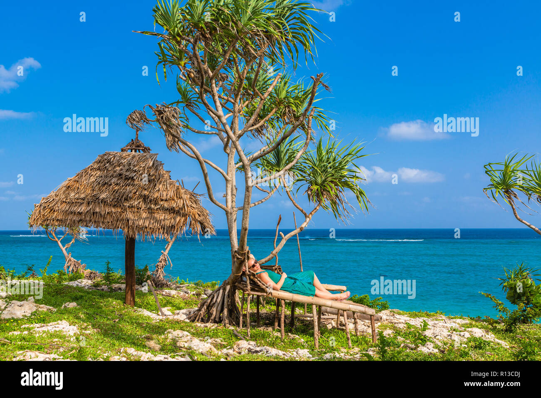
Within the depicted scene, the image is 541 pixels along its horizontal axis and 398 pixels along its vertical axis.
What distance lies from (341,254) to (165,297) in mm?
31309

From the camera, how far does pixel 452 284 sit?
64.8 feet

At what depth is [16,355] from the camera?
3.79 m

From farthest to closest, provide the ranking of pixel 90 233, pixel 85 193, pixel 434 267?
1. pixel 434 267
2. pixel 90 233
3. pixel 85 193

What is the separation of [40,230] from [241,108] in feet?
14.1

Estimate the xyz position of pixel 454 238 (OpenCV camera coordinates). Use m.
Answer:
(32.56, 7.04, 64.19)

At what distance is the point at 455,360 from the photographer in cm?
457

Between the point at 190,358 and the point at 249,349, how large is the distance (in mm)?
886

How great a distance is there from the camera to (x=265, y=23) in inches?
205

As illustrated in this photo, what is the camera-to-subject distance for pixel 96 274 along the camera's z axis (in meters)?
10.2

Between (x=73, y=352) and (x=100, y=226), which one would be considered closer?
(x=73, y=352)

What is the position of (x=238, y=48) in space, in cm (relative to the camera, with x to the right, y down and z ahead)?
(-50, -235, 564)

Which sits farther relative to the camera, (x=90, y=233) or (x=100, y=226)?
(x=90, y=233)

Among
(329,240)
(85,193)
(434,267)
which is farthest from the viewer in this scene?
(329,240)

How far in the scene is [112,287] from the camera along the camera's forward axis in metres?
8.35

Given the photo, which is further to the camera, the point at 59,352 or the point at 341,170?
the point at 341,170

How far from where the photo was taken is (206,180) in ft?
19.5

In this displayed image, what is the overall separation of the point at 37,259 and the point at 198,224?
3341cm

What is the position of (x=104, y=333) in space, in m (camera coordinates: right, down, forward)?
(-2.30, 1.86, 5.02)

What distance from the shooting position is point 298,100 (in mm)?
6645

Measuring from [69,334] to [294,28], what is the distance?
551cm

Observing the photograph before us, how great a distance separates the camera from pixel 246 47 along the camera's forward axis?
5.50 metres

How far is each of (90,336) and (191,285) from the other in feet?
17.4
